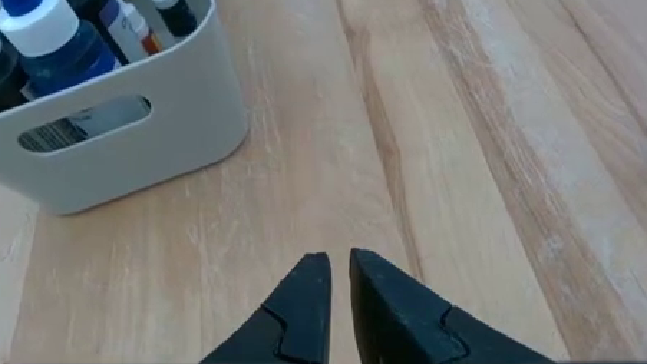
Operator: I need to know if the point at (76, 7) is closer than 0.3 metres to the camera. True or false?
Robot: true
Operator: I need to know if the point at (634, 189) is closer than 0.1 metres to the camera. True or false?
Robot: false
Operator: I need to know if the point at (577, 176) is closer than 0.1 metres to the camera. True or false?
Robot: false
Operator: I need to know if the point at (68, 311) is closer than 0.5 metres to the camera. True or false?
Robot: true
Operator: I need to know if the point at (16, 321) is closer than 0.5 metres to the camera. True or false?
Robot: true
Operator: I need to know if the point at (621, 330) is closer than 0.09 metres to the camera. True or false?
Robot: false
